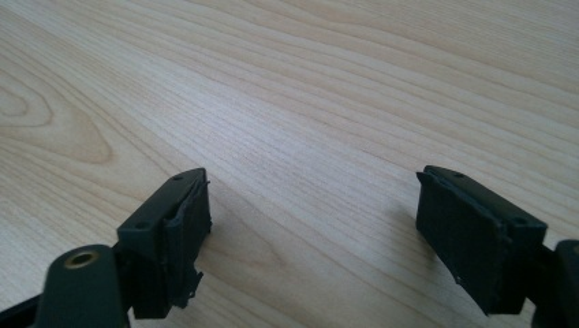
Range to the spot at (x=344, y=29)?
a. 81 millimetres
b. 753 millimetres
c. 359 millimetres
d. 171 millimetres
d

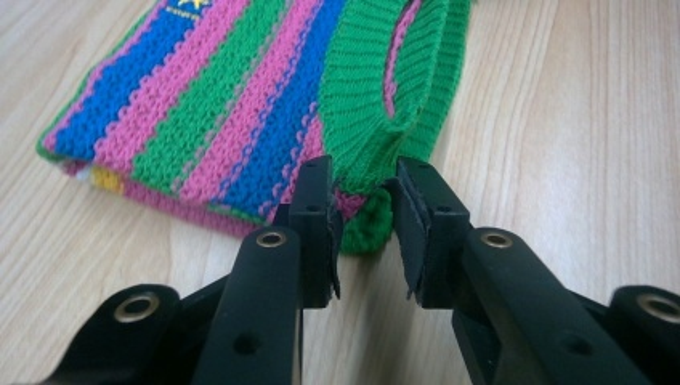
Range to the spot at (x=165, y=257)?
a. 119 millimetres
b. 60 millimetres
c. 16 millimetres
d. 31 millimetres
a

